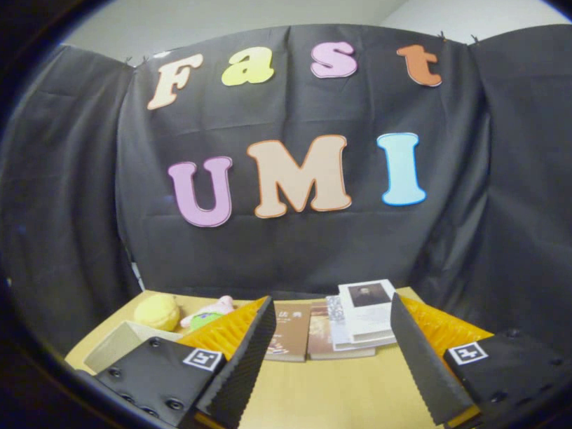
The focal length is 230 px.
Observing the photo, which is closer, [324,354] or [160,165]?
[324,354]

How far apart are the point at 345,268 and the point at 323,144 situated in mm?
572

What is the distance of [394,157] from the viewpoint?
806mm

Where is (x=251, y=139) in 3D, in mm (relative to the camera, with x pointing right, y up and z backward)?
(-152, 343, -888)

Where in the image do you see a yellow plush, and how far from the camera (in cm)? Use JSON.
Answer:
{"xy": [157, 311], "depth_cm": 60.2}

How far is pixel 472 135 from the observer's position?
2.329 ft

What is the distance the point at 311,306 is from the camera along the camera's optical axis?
0.681 m

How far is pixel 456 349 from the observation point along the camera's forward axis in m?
0.057

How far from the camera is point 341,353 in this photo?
1.487 ft

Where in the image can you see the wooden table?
(322, 399)

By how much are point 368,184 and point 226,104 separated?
0.733 metres

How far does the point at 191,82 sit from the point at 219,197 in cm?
69.9

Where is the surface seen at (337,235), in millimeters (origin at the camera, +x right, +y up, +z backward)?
(198, -96, -875)

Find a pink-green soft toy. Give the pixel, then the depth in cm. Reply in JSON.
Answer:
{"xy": [209, 311], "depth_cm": 58.4}

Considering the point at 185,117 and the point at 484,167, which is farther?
the point at 185,117

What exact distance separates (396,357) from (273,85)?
3.849 ft

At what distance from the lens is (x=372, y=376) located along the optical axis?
37.2 cm

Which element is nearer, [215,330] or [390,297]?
[215,330]

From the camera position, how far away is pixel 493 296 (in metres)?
0.612

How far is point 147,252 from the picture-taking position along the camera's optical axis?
980 mm
